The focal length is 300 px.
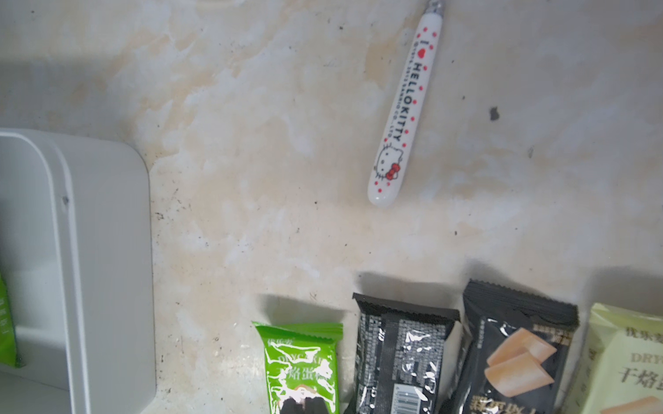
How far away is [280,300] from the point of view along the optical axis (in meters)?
0.178

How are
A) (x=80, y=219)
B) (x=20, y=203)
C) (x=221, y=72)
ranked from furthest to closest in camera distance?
1. (x=20, y=203)
2. (x=221, y=72)
3. (x=80, y=219)

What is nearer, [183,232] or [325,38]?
[325,38]

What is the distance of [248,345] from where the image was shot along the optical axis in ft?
0.605

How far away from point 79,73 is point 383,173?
199 mm

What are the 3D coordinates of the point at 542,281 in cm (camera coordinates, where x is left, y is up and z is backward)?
(-10.4, -3.5, -15.6)

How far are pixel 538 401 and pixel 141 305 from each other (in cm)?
22.8

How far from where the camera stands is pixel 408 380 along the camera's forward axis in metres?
0.157

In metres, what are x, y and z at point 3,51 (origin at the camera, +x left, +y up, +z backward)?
(0.223, 0.099, -0.188)

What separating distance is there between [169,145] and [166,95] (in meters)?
0.027

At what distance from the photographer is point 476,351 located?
148mm

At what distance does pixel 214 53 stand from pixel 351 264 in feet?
0.446

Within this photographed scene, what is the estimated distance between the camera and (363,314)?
0.517 ft

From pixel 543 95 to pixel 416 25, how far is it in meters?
0.065

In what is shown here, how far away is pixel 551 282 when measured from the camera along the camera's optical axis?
0.509ft

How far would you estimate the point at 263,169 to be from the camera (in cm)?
17.0

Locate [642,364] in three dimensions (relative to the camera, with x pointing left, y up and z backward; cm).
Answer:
(-13.7, -6.5, -14.0)

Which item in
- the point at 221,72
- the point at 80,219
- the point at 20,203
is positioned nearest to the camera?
the point at 80,219

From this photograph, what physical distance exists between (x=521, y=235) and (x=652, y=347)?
0.215ft

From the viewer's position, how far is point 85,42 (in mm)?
178

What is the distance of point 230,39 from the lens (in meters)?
0.165

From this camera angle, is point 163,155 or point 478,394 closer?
point 478,394

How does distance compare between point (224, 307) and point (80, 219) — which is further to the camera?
point (224, 307)
